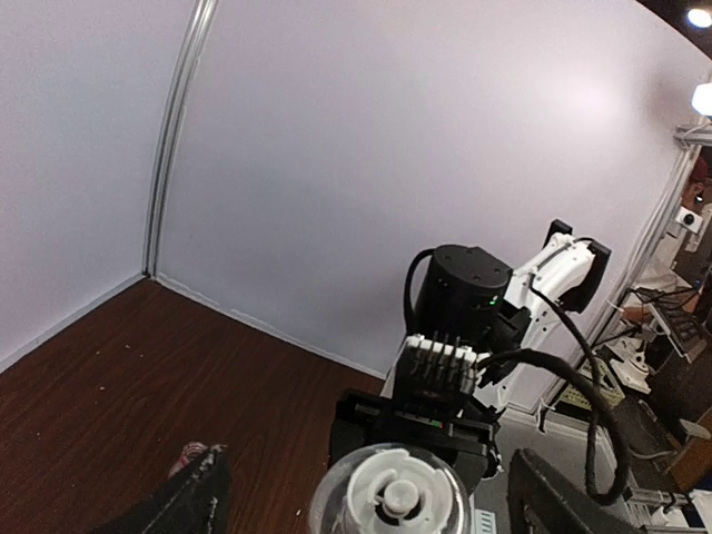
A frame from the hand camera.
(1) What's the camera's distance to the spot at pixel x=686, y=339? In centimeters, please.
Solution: The spot at pixel x=686, y=339 sits about 56.7 cm away.
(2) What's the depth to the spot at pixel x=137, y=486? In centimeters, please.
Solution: Close to 37.1 cm.
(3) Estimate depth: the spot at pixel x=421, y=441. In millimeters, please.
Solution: The spot at pixel x=421, y=441 sits about 198 mm away.
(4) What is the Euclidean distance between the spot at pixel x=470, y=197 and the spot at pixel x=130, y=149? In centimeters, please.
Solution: approx 67.2 cm
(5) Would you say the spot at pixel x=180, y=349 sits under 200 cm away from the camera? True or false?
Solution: true
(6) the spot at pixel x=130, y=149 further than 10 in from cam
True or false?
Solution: true
